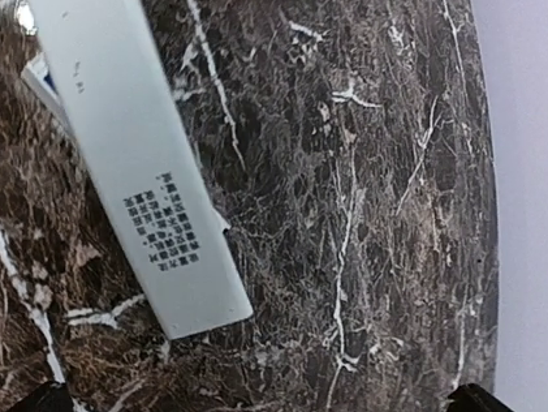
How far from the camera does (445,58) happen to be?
1.712 ft

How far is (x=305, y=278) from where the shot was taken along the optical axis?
1.132 ft

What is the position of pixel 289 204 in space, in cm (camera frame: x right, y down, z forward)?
(1.2, -0.1, 33.7)

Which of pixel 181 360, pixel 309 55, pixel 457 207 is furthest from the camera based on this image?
pixel 457 207

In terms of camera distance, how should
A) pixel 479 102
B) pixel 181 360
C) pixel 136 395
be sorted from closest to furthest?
pixel 136 395 < pixel 181 360 < pixel 479 102

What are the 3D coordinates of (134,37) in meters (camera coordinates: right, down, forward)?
(-0.034, -0.041, 0.100)

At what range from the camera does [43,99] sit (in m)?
0.21

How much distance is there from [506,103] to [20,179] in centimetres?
65.3

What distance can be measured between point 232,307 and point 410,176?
36.1cm

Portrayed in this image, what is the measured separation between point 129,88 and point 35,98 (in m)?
0.15

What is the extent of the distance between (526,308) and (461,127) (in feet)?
1.03

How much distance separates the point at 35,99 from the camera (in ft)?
0.71

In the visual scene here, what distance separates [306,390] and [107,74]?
0.31 meters

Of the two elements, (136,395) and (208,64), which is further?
(208,64)

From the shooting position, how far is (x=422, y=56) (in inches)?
18.90

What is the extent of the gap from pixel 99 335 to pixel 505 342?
2.106 feet

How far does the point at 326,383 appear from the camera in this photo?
36.0cm

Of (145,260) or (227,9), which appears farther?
(227,9)

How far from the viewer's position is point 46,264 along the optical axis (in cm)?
22.0

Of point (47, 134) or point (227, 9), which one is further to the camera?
point (227, 9)

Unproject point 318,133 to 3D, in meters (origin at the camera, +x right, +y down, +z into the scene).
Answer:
(0.036, -0.059, 0.359)

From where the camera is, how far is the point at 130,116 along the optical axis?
0.351ft

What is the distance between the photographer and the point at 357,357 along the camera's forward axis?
0.39 m
